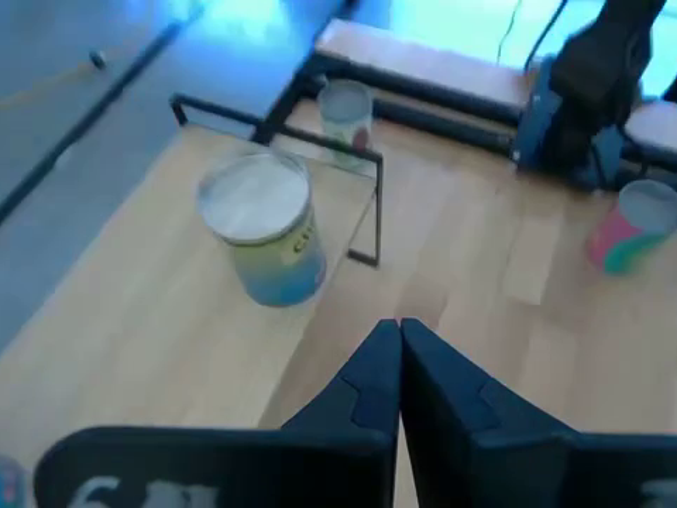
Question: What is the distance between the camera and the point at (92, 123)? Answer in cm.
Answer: 188.3 centimeters

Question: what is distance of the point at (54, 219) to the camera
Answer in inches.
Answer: 64.7 inches

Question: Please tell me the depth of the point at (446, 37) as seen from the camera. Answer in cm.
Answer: 203.1 centimeters

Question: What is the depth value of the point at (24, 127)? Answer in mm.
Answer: 1887 millimeters

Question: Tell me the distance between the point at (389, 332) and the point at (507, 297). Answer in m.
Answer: 0.437 meters

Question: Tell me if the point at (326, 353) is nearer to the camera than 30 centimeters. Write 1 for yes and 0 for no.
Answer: 0

